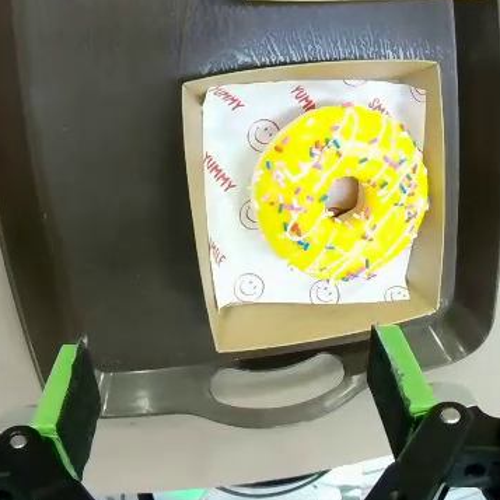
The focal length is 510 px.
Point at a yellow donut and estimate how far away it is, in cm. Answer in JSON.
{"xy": [335, 142], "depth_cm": 24.2}
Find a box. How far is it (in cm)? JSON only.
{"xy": [251, 327], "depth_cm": 27.7}
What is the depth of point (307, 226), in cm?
25.1
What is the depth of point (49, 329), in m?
0.28
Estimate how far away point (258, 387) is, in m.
0.31
